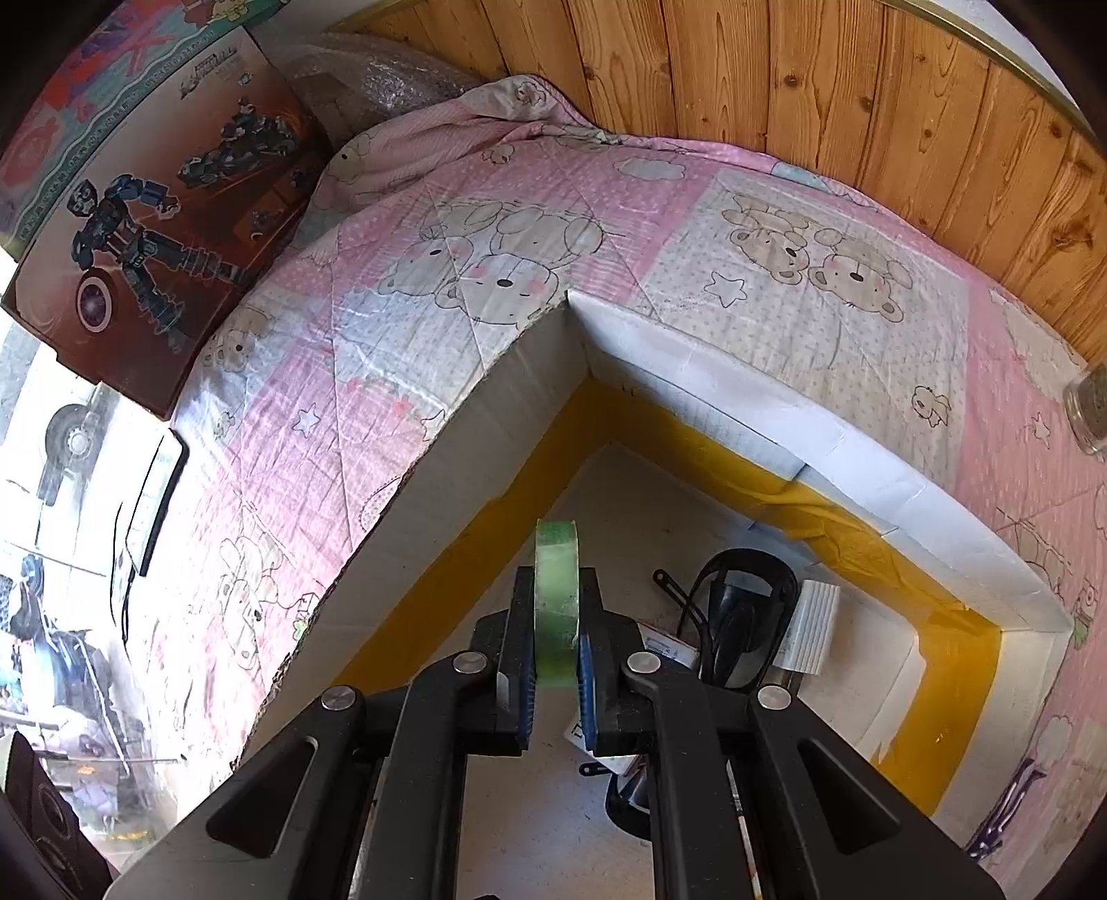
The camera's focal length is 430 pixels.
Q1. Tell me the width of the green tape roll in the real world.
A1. 0.010 m

